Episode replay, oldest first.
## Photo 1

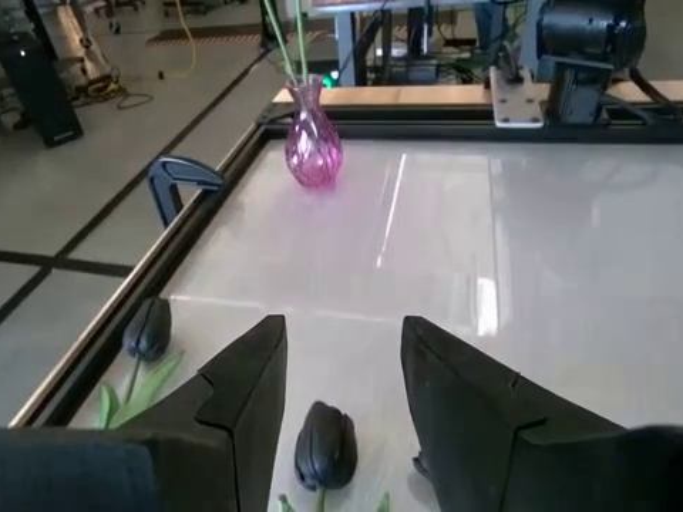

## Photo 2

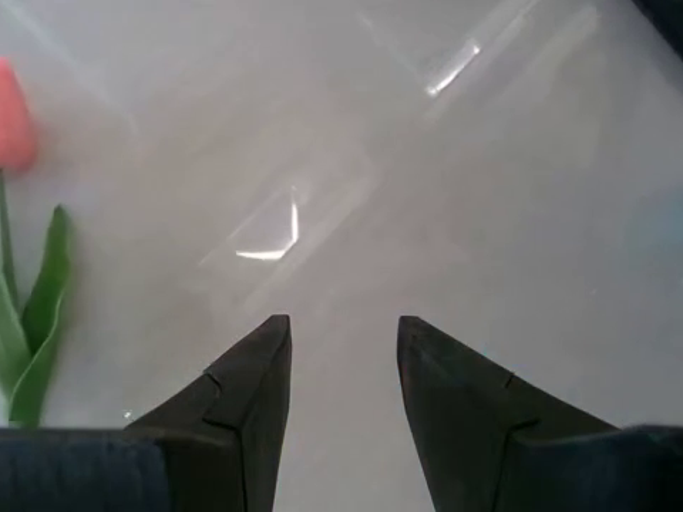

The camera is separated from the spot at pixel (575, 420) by 2.5 inches.
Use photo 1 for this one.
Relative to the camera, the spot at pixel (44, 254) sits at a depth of 74.8 inches.
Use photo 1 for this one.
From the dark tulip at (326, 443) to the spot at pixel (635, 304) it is 9.7 inches.
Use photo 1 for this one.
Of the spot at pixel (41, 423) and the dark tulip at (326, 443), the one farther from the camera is the spot at pixel (41, 423).
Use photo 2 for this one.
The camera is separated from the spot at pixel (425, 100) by 10.6 inches.
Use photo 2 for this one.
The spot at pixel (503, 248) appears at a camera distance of 10.8 inches.
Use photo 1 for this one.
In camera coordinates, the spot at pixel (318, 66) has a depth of 77.0 inches.
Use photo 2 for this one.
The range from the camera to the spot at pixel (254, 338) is 3.5 inches.
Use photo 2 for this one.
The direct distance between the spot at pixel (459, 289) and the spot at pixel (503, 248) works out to 1.5 inches.
